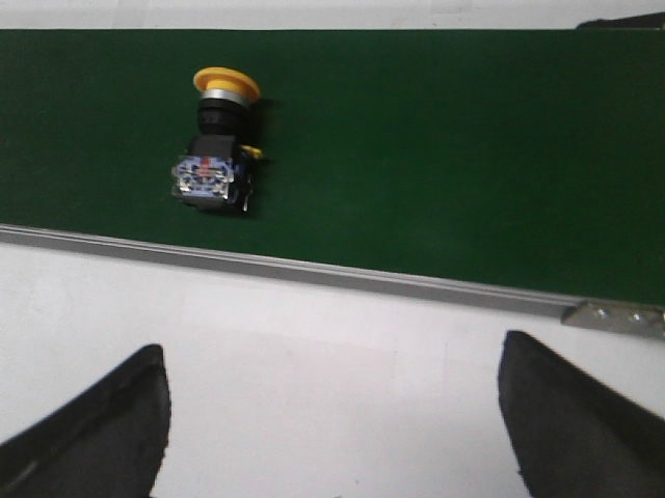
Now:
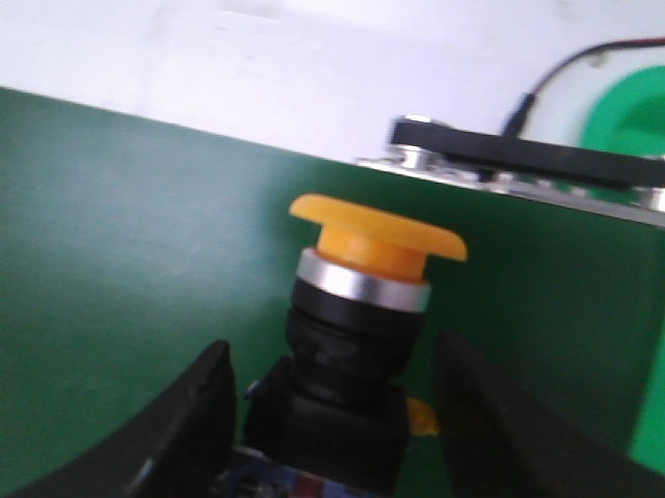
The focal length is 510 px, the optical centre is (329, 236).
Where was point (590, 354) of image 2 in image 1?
out of view
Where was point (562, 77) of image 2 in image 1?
out of view
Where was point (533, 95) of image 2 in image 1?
out of view
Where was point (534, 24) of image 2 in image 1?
out of view
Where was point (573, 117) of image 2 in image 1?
out of view
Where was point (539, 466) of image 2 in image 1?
on the gripper
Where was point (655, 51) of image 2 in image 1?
out of view
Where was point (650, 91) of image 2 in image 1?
out of view
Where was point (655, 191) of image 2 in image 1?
out of view
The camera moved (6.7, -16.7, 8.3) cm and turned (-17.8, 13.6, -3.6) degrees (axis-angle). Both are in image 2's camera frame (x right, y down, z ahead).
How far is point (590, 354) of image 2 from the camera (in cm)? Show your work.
In image 1: out of view, so can't triangulate
Estimated depth ~ 18.9 cm
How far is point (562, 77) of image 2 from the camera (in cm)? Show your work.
In image 1: out of view, so can't triangulate
Estimated depth ~ 25.4 cm
